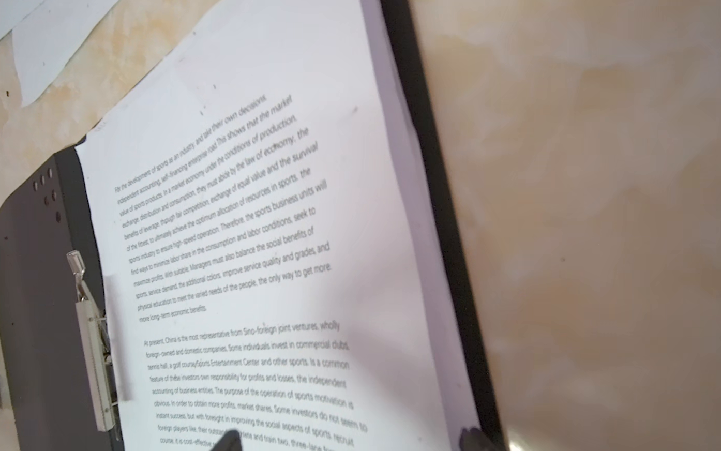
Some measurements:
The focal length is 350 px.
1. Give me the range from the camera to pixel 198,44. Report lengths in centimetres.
Approx. 15.6 centimetres
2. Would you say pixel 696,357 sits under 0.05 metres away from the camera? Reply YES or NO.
NO
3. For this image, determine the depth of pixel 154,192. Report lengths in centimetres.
Approx. 17.8 centimetres
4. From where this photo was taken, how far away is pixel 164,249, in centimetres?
Approx. 17.5 centimetres
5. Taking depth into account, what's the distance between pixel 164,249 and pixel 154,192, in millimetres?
Approx. 28 millimetres
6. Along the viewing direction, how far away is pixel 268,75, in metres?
Approx. 0.135 metres
